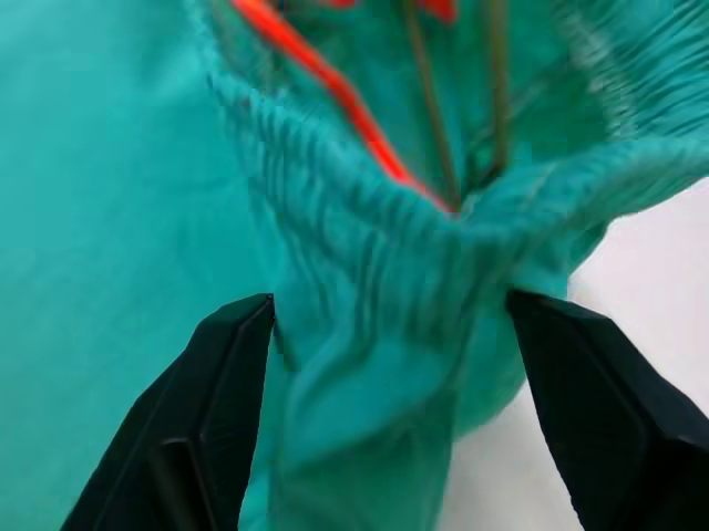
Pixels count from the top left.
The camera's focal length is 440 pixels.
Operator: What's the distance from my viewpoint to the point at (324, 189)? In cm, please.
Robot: 7.8 centimeters
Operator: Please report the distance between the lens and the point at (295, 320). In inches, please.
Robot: 3.7 inches
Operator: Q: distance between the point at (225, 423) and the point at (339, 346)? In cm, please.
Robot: 2.8 centimeters
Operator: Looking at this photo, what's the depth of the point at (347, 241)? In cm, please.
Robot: 7.9 centimeters
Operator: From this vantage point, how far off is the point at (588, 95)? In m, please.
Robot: 0.132 meters
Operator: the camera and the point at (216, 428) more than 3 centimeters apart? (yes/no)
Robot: yes
